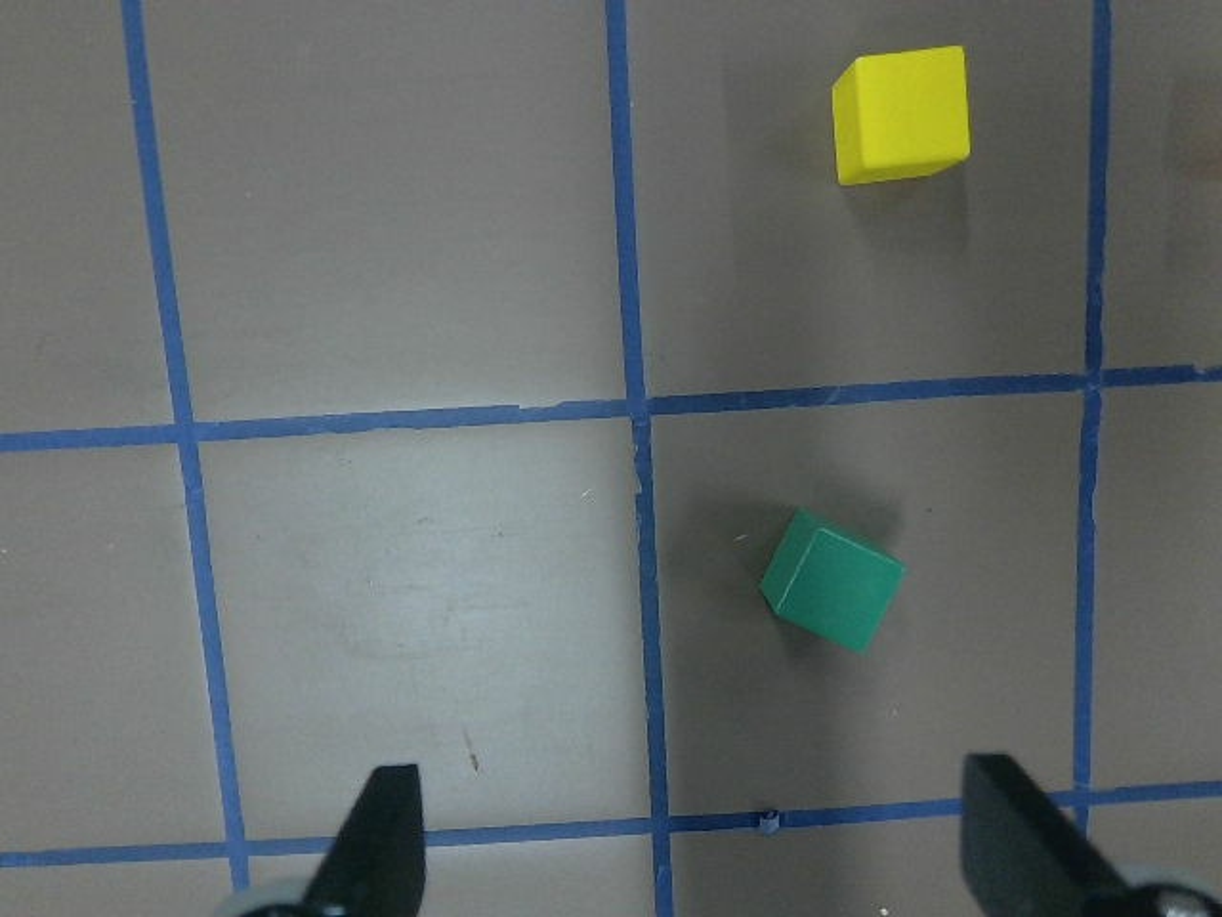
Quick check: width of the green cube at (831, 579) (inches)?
2.5in
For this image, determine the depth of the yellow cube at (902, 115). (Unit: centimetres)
40.5cm
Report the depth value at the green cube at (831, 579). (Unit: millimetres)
433mm
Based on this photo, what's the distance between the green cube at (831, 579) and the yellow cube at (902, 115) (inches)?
8.7in
